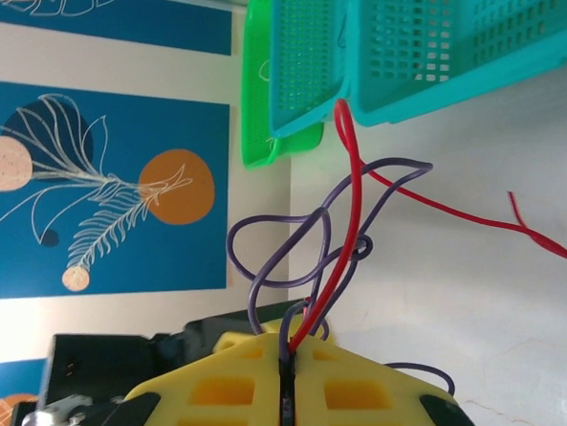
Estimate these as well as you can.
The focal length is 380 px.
The spot at column 555, row 246 from the spot at column 177, row 349, distance, in cm? A rough figure will do.
Answer: I get 29 centimeters.
Which would the camera see as farther away: the spot at column 210, row 382 or the spot at column 149, row 235?
Answer: The spot at column 149, row 235 is further away.
Can you tell if the spot at column 177, row 349 is closer to the camera than the spot at column 287, row 344?
Answer: Nope
From where the camera is, is the spot at column 61, row 100 the more distant one compared to the spot at column 555, row 246?
Answer: Yep
What distance separates the spot at column 154, row 295 from the camera, in cm? A rough figure will do.
Answer: It's about 79 centimeters away.
What is the Euclidean distance between the spot at column 61, row 100 and the spot at column 287, row 344, in cm? A rough figure will do.
Answer: About 82 centimeters apart.
What's the distance between the spot at column 149, row 235 and the spot at column 210, row 382, in cm? A rough figure will do.
Answer: Roughly 77 centimeters.
